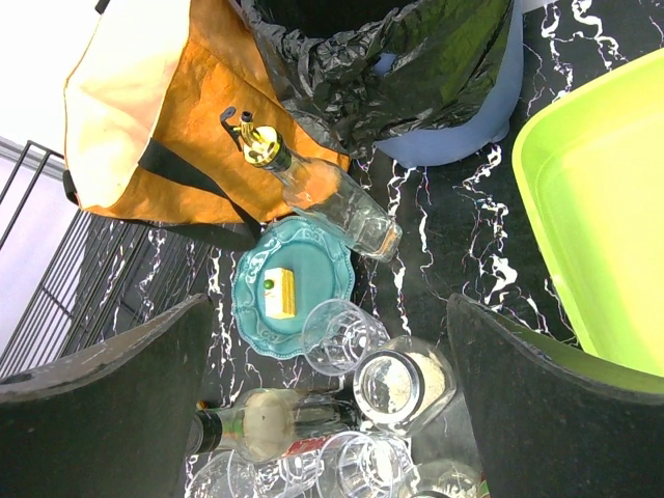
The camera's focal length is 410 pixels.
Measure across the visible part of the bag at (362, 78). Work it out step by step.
True size: about 20.9 cm
Edges: (271, 78), (495, 78)
Size in the image = 495 - 271 = 224 px
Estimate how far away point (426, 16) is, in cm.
28.2
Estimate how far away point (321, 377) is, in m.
0.537
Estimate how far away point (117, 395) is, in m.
0.083
